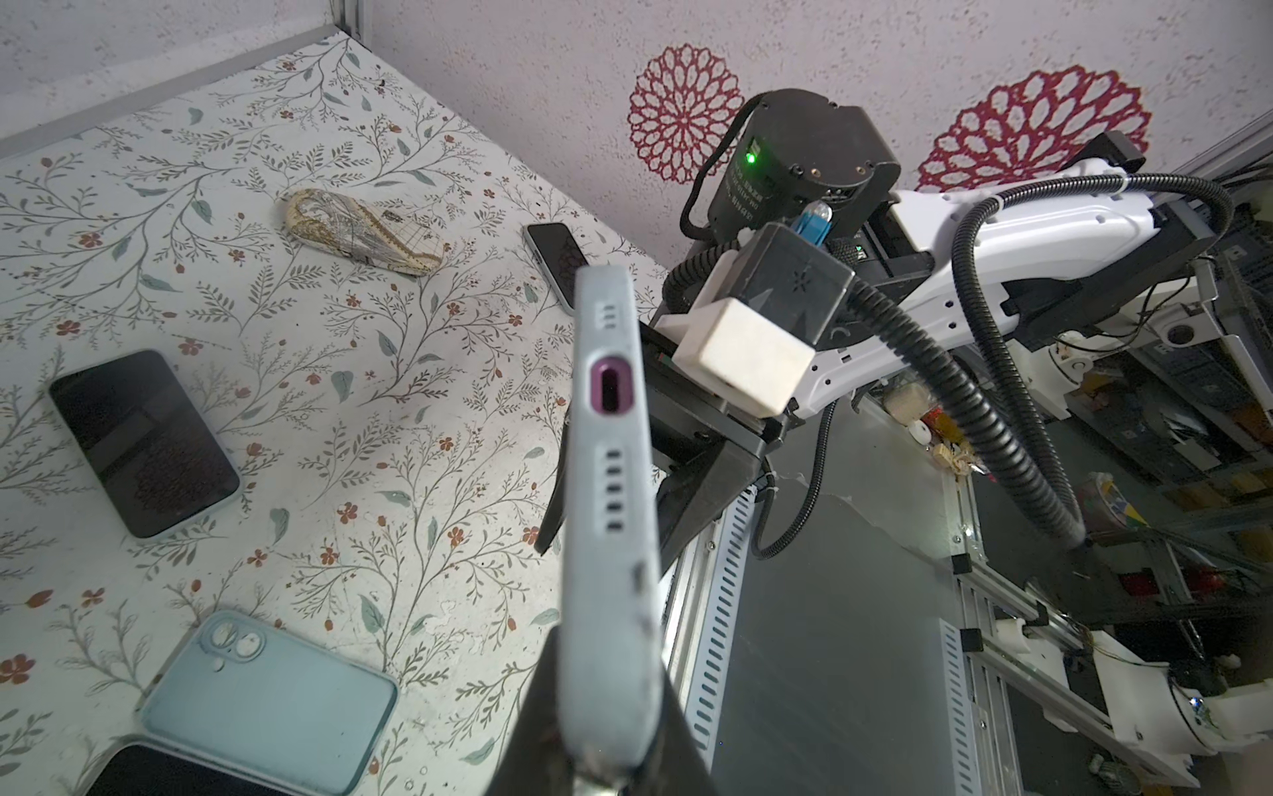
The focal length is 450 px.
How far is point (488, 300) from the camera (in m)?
0.547
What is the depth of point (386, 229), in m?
0.498
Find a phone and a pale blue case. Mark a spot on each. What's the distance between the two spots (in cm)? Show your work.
Phone: pixel (161, 465), depth ≈ 34.5 cm
Pale blue case: pixel (280, 711), depth ≈ 31.8 cm
Offset in the image plane ≈ 19.6 cm
Depth offset = 34.5 - 31.8 = 2.7 cm
Straight-line distance = sqrt(offset in the image plane^2 + depth offset^2) = sqrt(19.6^2 + 2.7^2) = 19.8 cm
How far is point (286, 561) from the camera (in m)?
0.358
